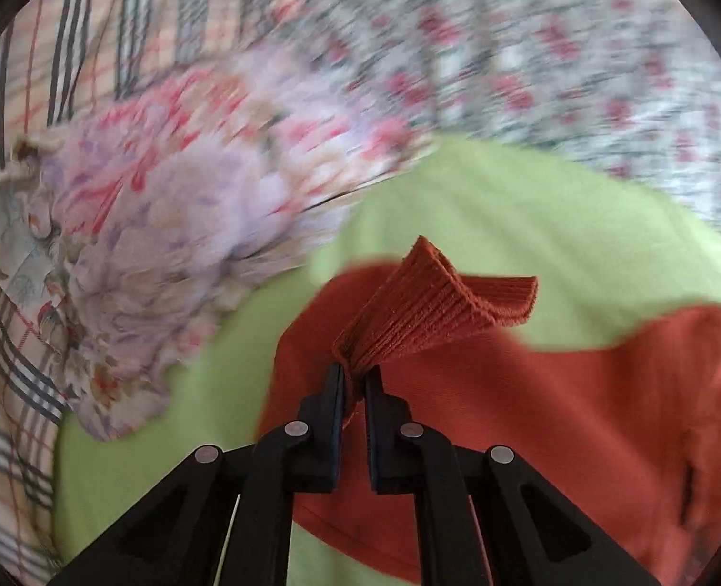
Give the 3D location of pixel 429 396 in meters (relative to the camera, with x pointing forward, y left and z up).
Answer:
(0.134, -0.034, -0.050)

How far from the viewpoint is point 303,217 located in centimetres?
28.0

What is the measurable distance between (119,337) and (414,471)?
9.10 inches

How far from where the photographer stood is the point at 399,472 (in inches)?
2.50

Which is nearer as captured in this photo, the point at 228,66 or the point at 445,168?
the point at 228,66

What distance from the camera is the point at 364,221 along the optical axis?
0.915 feet

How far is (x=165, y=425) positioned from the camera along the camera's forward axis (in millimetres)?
154

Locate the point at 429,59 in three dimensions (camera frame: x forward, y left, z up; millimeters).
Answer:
(273, -87, 289)

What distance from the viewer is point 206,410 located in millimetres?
166

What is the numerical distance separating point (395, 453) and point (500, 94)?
38.8 centimetres

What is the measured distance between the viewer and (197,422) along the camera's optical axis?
0.521 feet

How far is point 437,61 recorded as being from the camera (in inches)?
10.68

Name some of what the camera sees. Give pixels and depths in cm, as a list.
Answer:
- pale lilac floral cloth (168, 243): 18.6 cm

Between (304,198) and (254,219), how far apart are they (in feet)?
0.184

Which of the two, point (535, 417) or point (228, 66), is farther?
point (228, 66)

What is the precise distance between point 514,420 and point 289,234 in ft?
0.800

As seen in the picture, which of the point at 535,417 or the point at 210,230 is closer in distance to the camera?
the point at 535,417

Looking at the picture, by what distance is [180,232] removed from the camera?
0.192m
